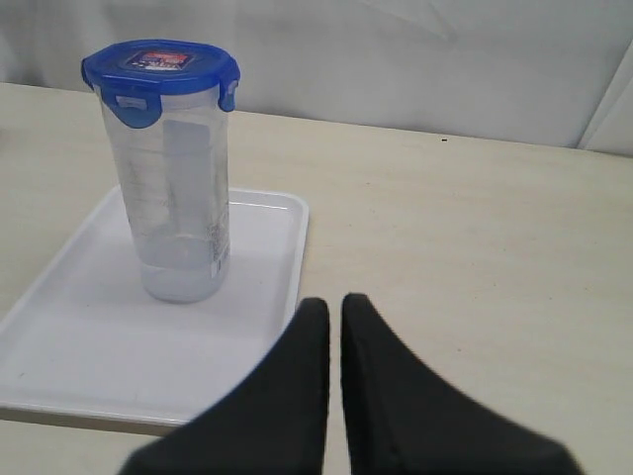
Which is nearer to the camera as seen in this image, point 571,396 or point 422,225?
point 571,396

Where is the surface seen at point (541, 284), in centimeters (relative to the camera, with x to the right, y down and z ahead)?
(19.7, 5.9, 42.9)

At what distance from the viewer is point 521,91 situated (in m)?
0.64

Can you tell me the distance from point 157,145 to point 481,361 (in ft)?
0.86

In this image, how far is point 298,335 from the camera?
3.67 inches

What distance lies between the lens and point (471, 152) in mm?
647

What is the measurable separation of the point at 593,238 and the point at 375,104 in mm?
329

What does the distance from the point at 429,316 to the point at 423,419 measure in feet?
1.09

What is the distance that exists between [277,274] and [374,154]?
0.27 meters

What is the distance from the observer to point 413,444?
5.5 cm

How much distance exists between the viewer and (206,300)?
0.38 m

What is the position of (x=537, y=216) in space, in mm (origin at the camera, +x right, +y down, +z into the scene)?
(237, -1, 523)

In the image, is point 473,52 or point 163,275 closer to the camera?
point 163,275

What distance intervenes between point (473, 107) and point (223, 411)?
666mm

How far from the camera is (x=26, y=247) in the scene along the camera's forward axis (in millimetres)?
410

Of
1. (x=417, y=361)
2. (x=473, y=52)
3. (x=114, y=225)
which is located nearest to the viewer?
(x=417, y=361)

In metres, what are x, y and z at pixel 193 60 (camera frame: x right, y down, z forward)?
(-0.072, -0.093, 0.291)

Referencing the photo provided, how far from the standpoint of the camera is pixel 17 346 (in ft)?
1.07

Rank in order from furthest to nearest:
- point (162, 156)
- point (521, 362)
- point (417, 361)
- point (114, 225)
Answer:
point (114, 225) → point (521, 362) → point (162, 156) → point (417, 361)

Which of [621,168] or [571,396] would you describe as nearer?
[571,396]

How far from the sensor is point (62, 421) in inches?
11.35

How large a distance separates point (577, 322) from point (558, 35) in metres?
0.37

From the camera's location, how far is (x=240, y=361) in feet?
1.09
